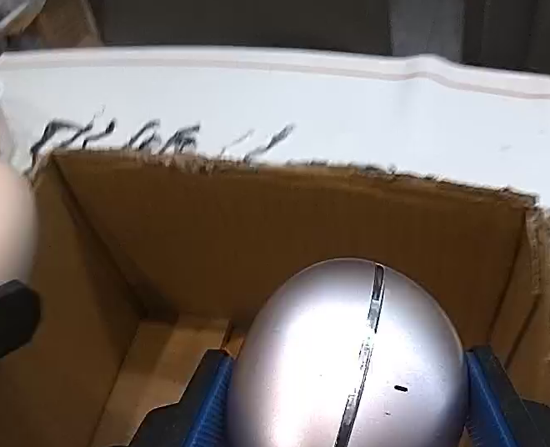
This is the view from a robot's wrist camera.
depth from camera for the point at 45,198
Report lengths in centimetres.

24.1cm

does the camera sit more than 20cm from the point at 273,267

yes

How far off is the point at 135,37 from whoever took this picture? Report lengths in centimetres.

61.5cm

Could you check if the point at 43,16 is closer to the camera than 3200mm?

yes

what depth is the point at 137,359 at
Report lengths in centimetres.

31.7cm

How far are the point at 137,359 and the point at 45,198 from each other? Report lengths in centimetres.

12.7cm

